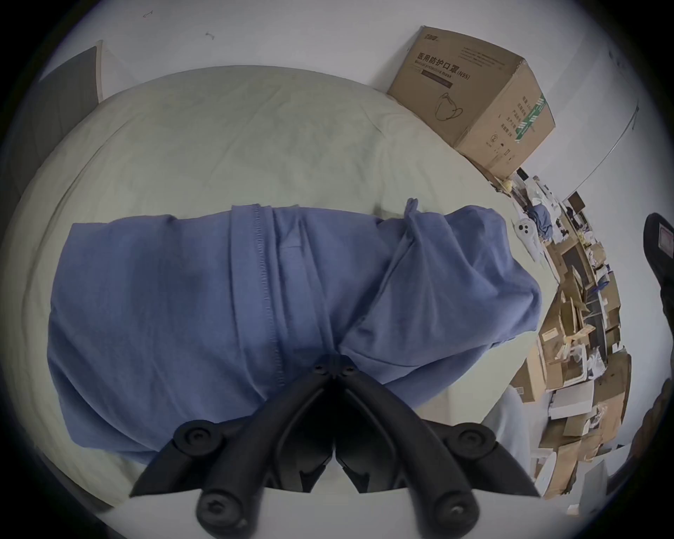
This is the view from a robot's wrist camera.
Q: Which one is more in the foreground, pixel (293, 127) or pixel (286, 306)?
a) pixel (293, 127)
b) pixel (286, 306)
A: b
Q: what is distance of pixel (446, 323) to the camera
a) 12 centimetres
b) 6 centimetres
c) 1 centimetre
d) 3 centimetres
A: a
Q: How far would I have to move to get from pixel (438, 229) to pixel (286, 306) in a straight line?
a) 7 centimetres
b) 13 centimetres
c) 3 centimetres
d) 25 centimetres
A: b
Q: Compared with pixel (273, 215), is pixel (212, 319) farther from the camera?
a) Yes
b) No
A: b
Q: Tell me the distance between the camera and pixel (438, 229).
a) 15 centimetres
b) 4 centimetres
c) 7 centimetres
d) 2 centimetres
A: a
Q: Give me the range from the camera to pixel (176, 201).
a) 26 centimetres
b) 13 centimetres
A: b
